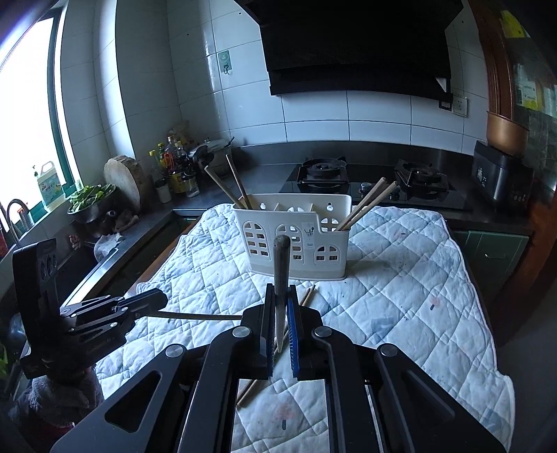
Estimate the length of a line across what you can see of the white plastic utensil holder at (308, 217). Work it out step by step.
True span: about 15.5 cm
Opposite edges: (290, 278), (292, 193)
Span in the image = sqrt((292 - 290)^2 + (278 - 193)^2) = 85 px
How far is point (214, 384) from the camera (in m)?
0.053
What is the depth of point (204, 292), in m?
0.397
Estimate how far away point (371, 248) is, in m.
0.436
